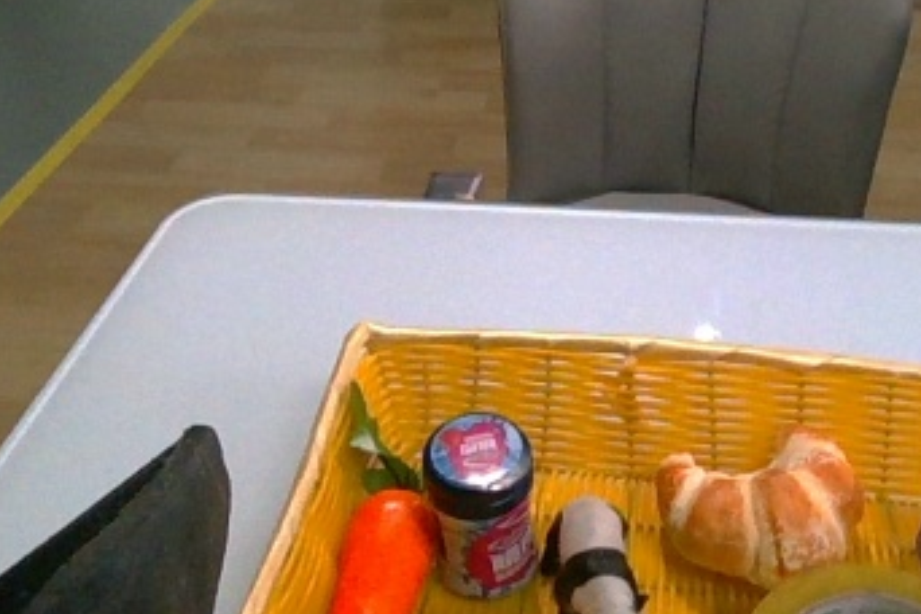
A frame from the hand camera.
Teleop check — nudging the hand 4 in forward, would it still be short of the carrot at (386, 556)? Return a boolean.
True
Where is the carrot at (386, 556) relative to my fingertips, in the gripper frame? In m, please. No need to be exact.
Left by 0.08 m, down by 0.28 m, forward by 0.26 m
